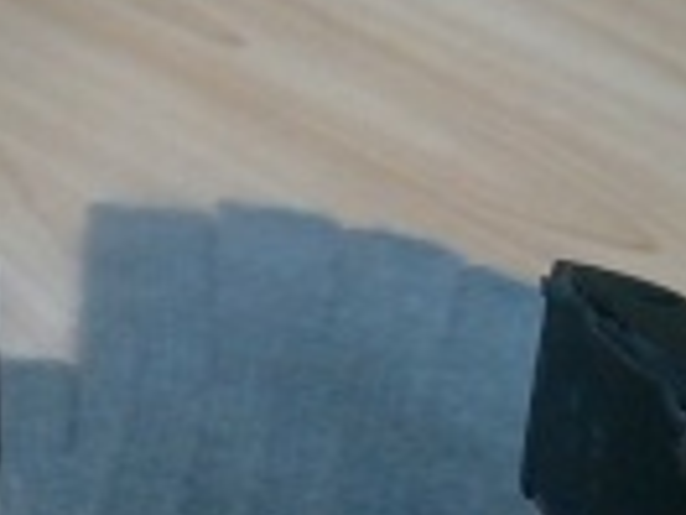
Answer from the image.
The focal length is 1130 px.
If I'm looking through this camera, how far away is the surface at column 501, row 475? approximately 193 mm
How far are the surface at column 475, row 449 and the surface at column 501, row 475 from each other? approximately 6 mm
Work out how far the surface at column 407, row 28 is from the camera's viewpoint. approximately 269 mm
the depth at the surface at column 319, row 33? approximately 265 mm
